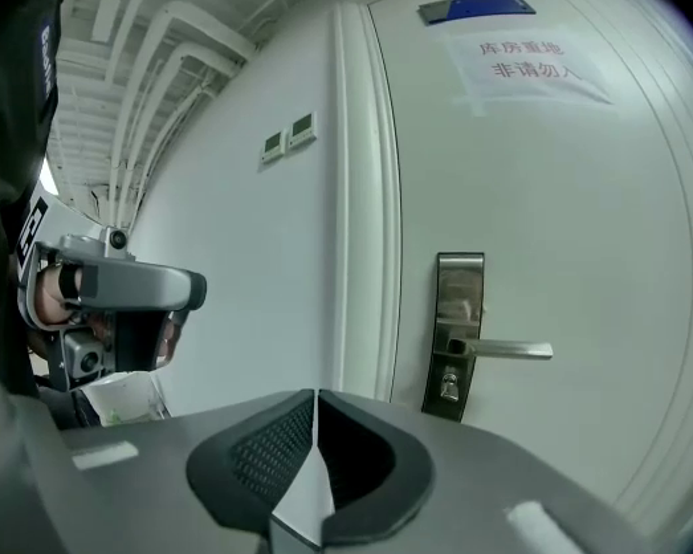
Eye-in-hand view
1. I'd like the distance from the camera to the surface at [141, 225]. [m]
About 1.909 m.
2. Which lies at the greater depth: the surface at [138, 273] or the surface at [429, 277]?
That's the surface at [429, 277].
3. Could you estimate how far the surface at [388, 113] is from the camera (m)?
0.350 m.
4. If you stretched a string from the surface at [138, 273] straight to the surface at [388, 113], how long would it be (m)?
Close to 0.475 m.
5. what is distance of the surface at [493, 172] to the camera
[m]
It's roughly 0.268 m from the lens.
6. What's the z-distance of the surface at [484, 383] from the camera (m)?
Looks like 0.263 m.
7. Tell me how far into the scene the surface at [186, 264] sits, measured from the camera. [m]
Its depth is about 0.815 m.
